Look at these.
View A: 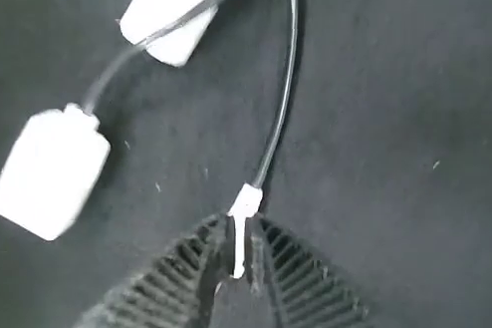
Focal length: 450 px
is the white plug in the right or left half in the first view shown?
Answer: left
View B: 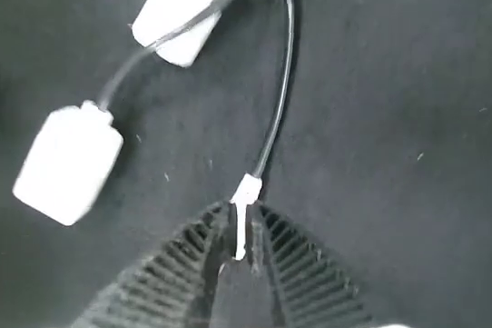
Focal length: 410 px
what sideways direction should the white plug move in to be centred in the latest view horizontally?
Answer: right
